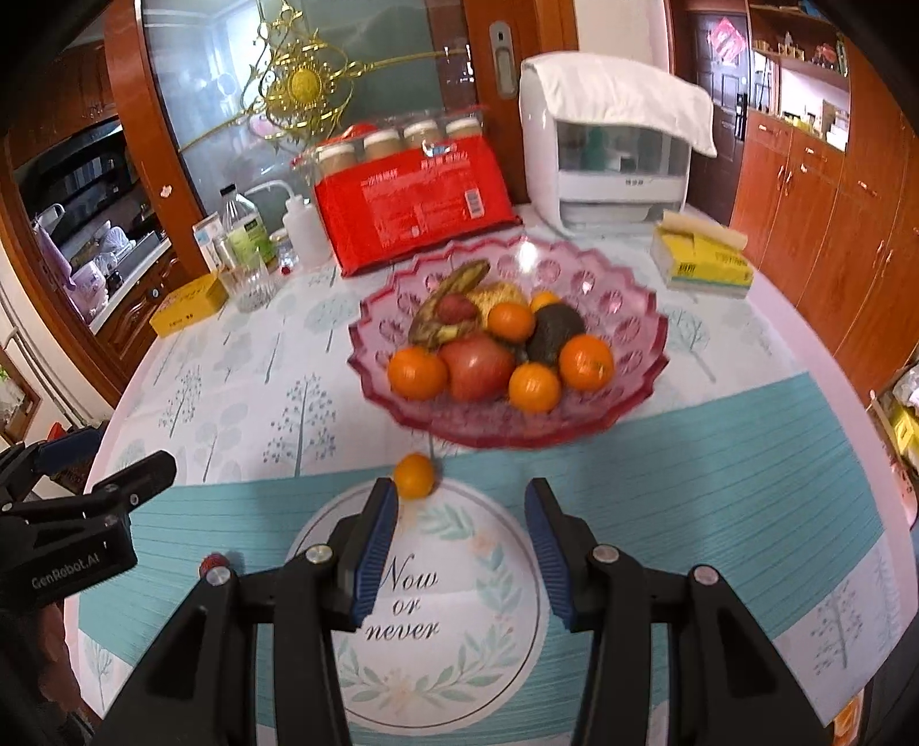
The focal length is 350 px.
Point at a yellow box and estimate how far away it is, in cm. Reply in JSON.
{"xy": [189, 304], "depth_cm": 49.3}
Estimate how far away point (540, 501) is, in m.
0.10
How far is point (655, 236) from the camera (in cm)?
41.1
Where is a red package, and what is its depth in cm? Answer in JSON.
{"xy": [414, 213], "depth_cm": 45.3}
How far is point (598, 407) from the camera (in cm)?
23.3
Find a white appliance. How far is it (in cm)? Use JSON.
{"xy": [609, 150], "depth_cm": 37.7}
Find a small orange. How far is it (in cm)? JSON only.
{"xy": [414, 475], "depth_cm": 24.9}
